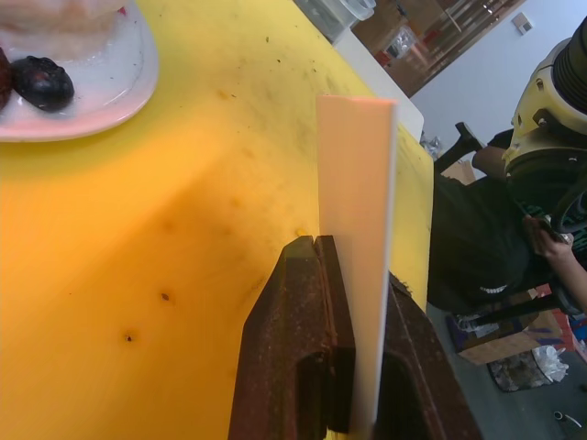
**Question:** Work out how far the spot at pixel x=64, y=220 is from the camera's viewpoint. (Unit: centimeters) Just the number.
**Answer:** 9.5

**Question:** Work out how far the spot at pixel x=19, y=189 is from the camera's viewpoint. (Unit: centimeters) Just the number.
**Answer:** 9.2

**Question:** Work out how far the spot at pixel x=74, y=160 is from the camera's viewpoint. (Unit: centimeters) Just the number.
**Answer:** 10.7

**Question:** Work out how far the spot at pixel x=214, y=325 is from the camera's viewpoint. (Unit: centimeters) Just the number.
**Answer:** 10.6

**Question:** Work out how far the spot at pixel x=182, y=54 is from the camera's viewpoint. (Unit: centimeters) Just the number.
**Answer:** 17.4

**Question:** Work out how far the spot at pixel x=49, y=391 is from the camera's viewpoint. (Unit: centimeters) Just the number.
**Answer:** 7.3

